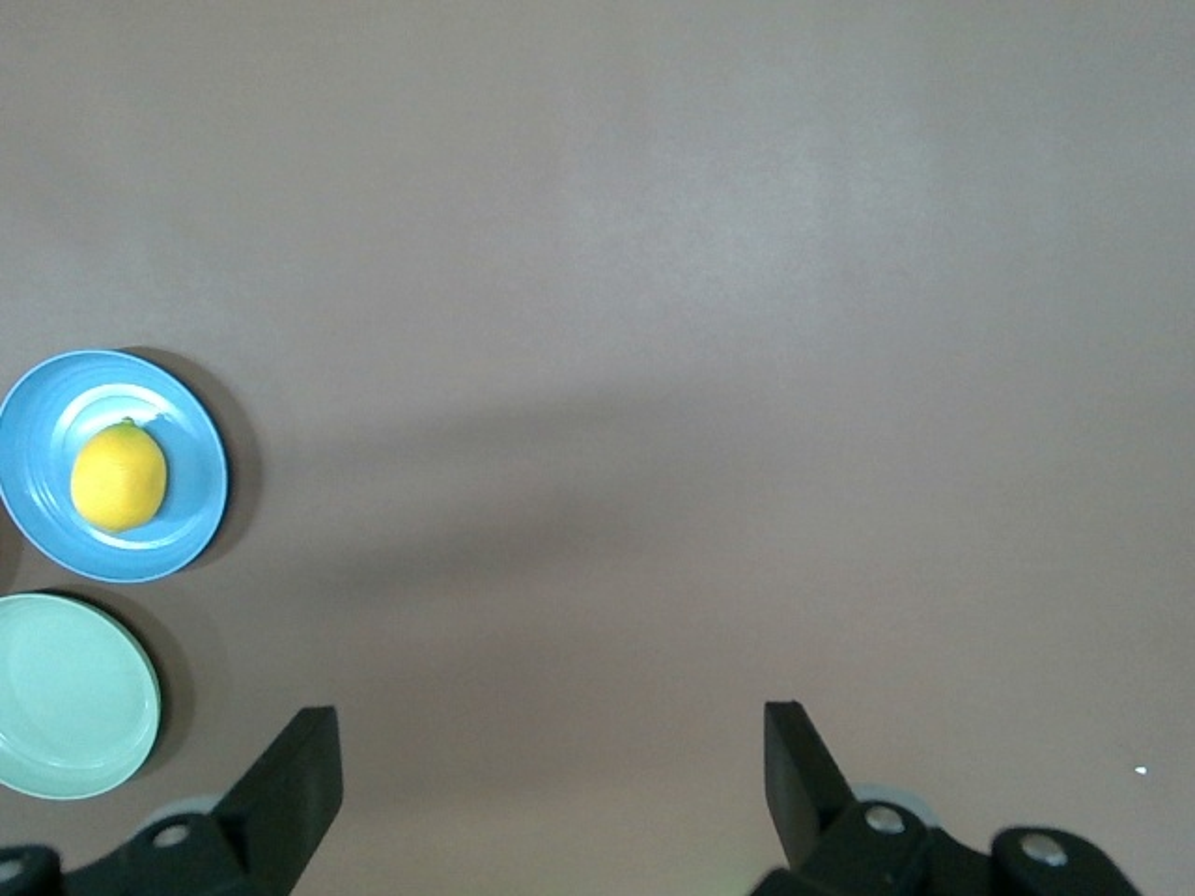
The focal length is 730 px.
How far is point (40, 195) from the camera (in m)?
0.58
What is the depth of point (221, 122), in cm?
56.4
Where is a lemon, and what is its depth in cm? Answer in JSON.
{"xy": [116, 475], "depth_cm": 55.8}
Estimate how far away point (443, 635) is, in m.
0.63
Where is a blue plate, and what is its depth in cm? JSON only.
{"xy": [189, 514], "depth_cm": 61.4}
